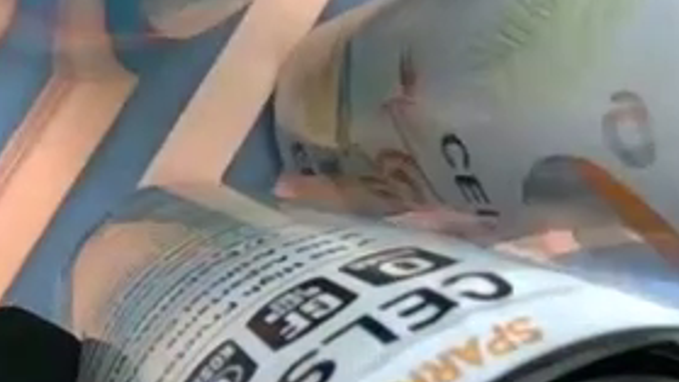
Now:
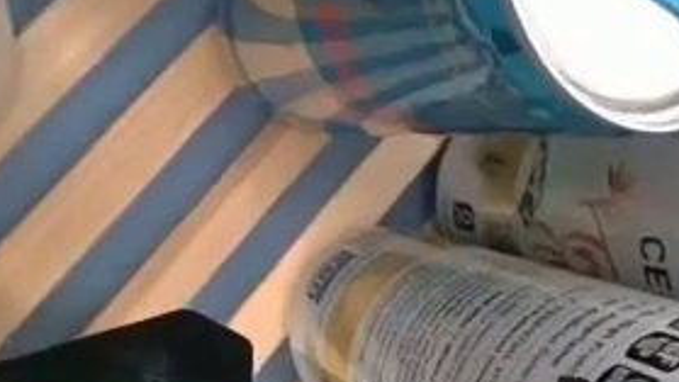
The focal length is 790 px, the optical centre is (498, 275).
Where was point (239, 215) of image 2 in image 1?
[32, 201]
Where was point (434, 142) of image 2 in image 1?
[267, 75]
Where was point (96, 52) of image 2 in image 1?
out of view
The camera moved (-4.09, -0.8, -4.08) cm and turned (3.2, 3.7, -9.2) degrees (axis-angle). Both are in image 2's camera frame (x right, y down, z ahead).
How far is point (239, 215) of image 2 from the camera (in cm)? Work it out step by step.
Same point in image 1: (32, 201)
Lens distortion: small
With the camera's turn undone = (32, 201) rotated by (-3.2, -3.7, 9.2) degrees = (-21, 163)
Parallax in x = -21 - 239 = -260 px
Pixels from centre = -21 - 498 = -519 px
Depth = (focal length * move right - pixels from centre * move ahead) / parallax = (790 * (-4.09) - (-519) * (-4.08)) / (-260) = (-3231.1 - 2117.52) / (-260) = -5348.62 / (-260) = 20.6 cm
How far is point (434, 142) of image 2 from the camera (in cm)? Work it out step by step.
Same point in image 1: (267, 75)
Lens distortion: small
With the camera's turn undone = (267, 75) rotated by (-3.2, -3.7, 9.2) degrees = (246, 79)
Parallax in x = 246 - 434 = -188 px
Pixels from centre = 246 - 498 = -252 px
Depth = (focal length * move right - pixels from centre * move ahead) / parallax = (790 * (-4.09) - (-252) * (-4.08)) / (-188) = (-3231.1 - 1028.16) / (-188) = -4259.26 / (-188) = 22.7 cm
